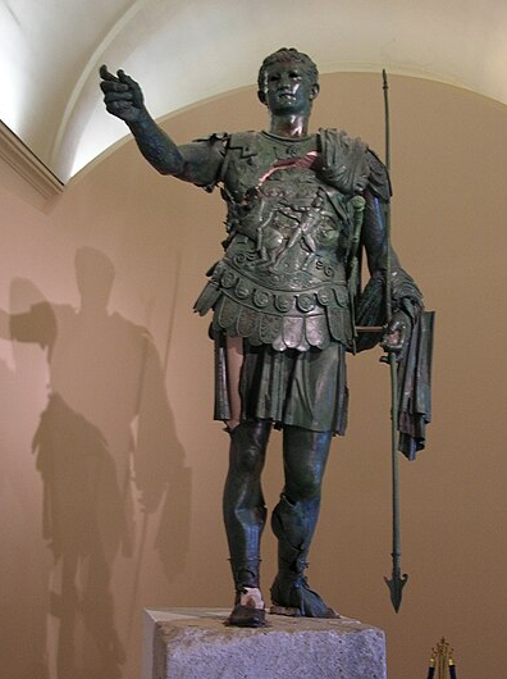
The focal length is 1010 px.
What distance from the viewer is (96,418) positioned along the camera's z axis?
204 inches

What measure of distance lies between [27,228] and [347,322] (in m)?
2.26

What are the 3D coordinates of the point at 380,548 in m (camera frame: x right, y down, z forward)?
(0.68, 1.11, 5.32)

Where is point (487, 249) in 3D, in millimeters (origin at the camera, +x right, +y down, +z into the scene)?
(1243, -479, 5388)

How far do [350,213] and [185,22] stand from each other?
256cm

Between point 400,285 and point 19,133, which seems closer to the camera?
point 400,285

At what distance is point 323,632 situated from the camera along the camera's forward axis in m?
2.79

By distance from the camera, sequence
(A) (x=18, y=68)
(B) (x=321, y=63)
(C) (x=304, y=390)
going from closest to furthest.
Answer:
(C) (x=304, y=390)
(A) (x=18, y=68)
(B) (x=321, y=63)

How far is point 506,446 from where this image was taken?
5185 millimetres

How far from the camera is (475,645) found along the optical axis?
5.10 m

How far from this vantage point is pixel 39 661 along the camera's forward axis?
4.77 m

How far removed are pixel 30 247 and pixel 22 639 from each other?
1.87 meters

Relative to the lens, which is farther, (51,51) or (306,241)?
(51,51)

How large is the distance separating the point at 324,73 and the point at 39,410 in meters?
2.52

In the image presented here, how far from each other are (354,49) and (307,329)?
3123 millimetres

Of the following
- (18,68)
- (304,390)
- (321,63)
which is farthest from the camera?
(321,63)

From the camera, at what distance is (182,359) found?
5.45 metres

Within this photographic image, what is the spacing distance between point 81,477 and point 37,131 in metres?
1.79

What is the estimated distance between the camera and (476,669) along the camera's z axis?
5072mm

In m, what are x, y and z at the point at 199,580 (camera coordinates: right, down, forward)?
(-0.29, 1.27, 5.26)

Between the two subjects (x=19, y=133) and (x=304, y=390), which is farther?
(x=19, y=133)

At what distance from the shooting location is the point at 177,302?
551 centimetres

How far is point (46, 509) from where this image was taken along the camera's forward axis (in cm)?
491
